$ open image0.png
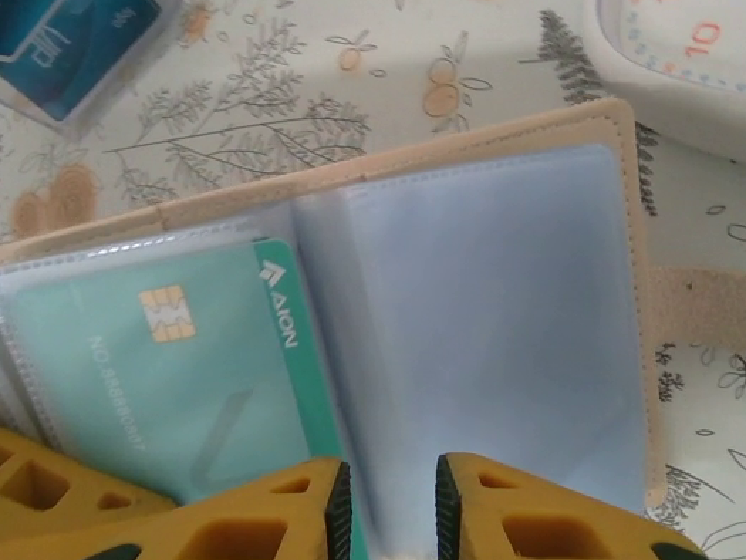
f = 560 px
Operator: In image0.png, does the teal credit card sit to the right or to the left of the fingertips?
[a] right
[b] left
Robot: b
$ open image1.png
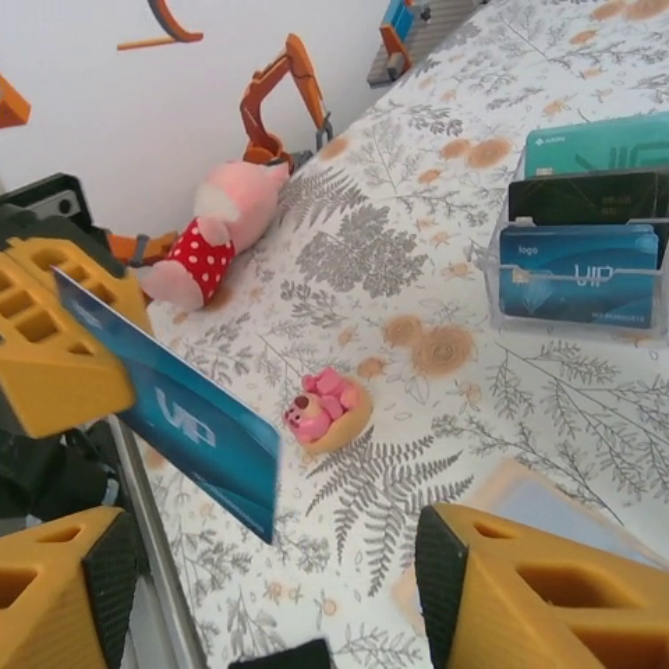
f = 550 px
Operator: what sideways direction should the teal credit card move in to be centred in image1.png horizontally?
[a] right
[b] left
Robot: b
